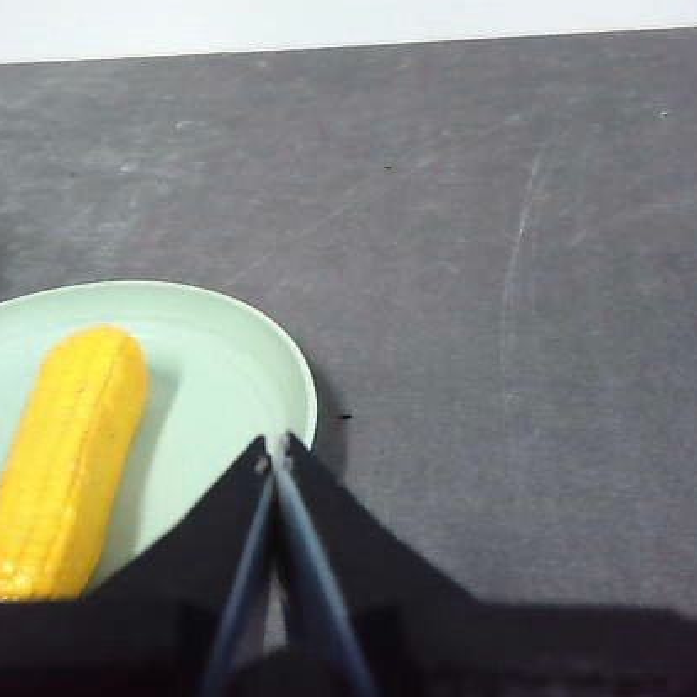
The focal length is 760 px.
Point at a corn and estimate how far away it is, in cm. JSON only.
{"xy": [47, 516], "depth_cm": 23.6}
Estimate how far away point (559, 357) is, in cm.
33.1
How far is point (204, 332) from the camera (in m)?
0.348
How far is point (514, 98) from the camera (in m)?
0.593
